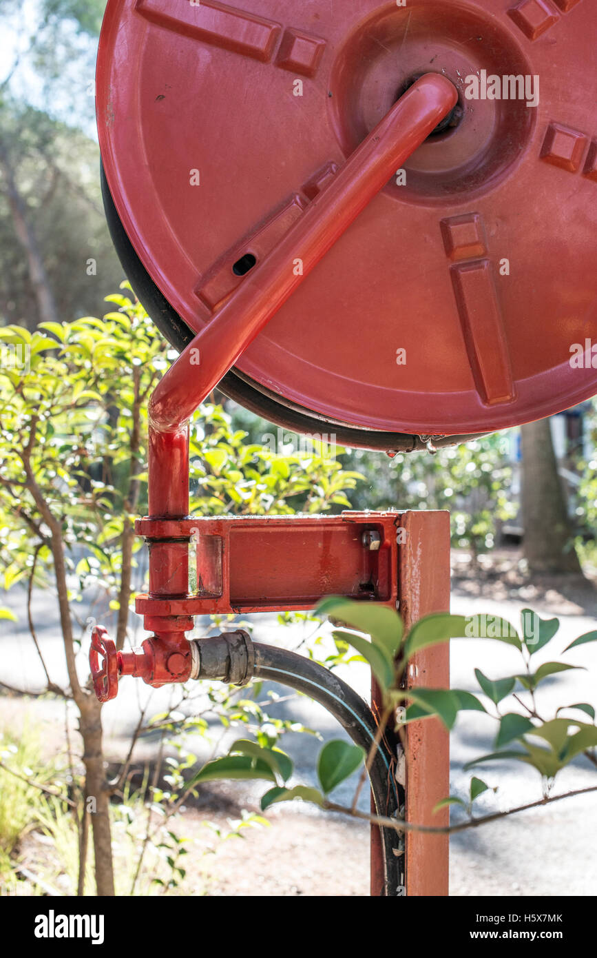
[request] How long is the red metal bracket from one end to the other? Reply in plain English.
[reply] The estimated length of the red metal bracket is 0.233 m.
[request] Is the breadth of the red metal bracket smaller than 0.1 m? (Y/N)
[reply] Y
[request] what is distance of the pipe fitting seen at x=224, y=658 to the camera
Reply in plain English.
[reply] The range from the camera to the pipe fitting seen at x=224, y=658 is 0.991 m.
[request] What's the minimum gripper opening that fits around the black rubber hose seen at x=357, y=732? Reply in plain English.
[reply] From the image, the width of the black rubber hose seen at x=357, y=732 is estimated at 0.026 m.
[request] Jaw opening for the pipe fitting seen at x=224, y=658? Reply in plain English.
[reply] The real-world width of the pipe fitting seen at x=224, y=658 is close to 0.042 m.
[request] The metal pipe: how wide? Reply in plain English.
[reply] To fit around the metal pipe, the fingers should spread 0.032 m.
